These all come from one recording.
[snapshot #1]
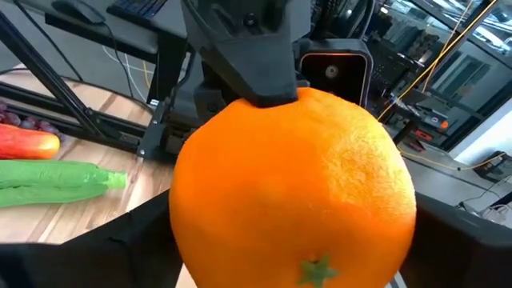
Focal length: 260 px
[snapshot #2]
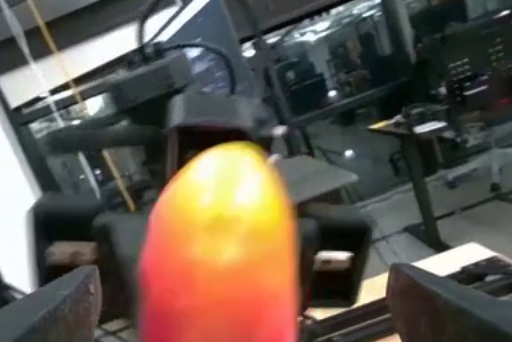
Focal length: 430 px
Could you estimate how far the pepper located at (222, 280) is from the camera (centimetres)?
~10.8cm.

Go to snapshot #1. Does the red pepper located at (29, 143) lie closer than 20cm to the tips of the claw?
No.

